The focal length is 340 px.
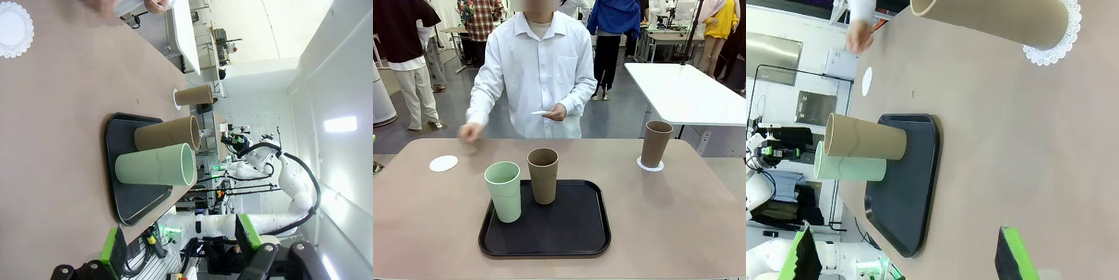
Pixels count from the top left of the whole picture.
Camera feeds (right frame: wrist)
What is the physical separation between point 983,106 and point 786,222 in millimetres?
4060

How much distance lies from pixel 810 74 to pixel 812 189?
1544 mm

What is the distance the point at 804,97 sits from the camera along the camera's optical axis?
4.17m

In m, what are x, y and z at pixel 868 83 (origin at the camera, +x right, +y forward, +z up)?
(-0.203, 1.047, 0.181)

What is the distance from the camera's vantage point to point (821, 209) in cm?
434.4

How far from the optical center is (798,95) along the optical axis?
4131 mm

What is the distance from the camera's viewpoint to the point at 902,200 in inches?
25.82

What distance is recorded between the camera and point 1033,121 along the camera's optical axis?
0.37m

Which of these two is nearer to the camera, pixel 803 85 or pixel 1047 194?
pixel 1047 194

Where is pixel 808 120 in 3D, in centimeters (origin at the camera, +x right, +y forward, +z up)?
(-162.7, 419.6, 25.9)

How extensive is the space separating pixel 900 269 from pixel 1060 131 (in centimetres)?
44.3

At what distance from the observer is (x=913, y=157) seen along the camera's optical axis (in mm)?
636

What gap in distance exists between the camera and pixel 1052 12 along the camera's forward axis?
0.32m

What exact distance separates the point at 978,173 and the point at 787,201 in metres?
4.02

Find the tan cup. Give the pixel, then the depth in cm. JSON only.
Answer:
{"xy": [986, 1], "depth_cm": 28.6}

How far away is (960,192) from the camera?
0.49m

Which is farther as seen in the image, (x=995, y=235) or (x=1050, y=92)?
(x=995, y=235)

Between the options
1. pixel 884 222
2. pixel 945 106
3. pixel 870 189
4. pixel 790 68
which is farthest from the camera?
pixel 790 68
